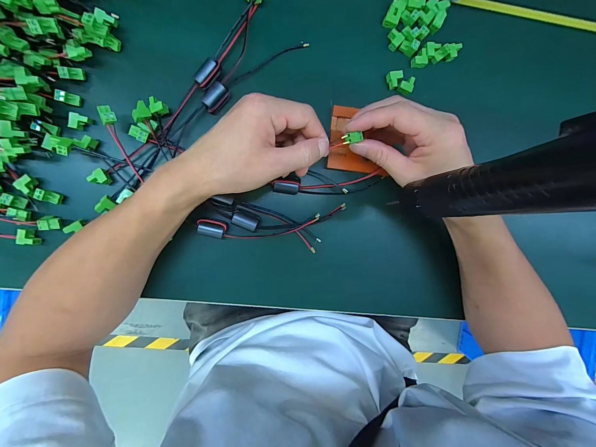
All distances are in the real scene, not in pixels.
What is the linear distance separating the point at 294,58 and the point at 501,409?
1.402 ft

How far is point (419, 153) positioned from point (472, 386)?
0.907 feet

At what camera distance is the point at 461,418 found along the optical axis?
235 mm

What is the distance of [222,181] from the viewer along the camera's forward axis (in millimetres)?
220

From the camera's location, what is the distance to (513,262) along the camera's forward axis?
0.887 feet

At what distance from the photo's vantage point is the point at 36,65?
25.2cm

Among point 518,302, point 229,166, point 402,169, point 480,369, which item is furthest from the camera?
point 480,369

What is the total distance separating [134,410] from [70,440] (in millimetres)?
964

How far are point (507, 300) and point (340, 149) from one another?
0.775 ft

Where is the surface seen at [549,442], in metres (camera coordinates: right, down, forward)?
(0.209, 0.182, 0.230)

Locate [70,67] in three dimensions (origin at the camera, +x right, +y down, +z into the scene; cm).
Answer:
(-23.3, -15.9, 26.5)

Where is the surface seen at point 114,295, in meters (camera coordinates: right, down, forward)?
(-0.168, 0.065, 0.241)

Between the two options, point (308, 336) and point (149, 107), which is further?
point (308, 336)

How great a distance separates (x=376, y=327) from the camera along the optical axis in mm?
438

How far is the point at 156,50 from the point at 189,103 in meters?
0.070

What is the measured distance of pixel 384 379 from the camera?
38.1 centimetres

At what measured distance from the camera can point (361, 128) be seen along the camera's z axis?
0.812 ft

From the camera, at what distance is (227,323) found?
44.6 centimetres

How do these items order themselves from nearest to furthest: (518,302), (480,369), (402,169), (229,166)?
(229,166)
(402,169)
(518,302)
(480,369)

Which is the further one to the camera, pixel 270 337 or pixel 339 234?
pixel 270 337

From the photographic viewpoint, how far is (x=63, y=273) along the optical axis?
220 millimetres

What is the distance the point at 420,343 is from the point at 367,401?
1032 millimetres
